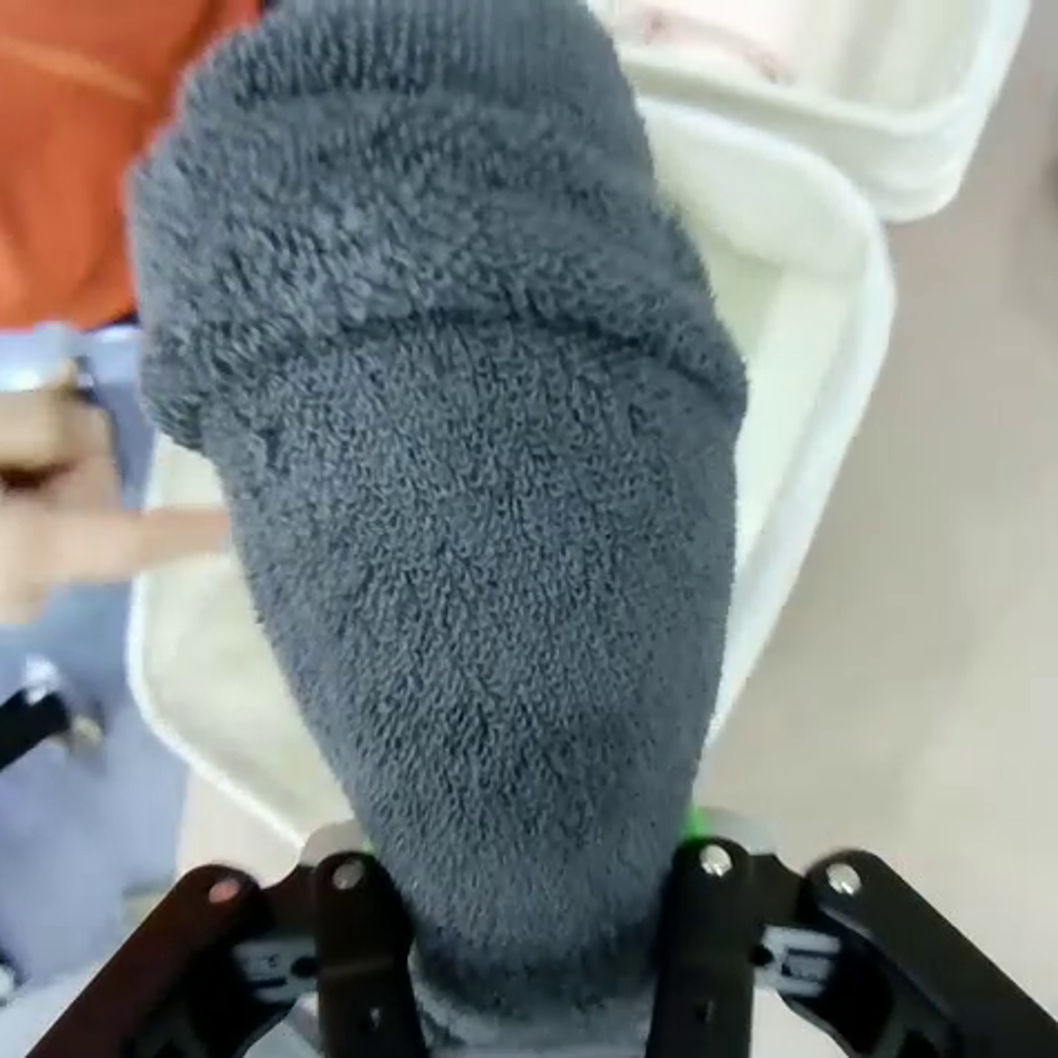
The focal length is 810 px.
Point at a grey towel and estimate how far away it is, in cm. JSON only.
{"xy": [468, 513], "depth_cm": 8.2}
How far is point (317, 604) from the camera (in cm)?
8.6
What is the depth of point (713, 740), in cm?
36.5
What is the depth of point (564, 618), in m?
0.087
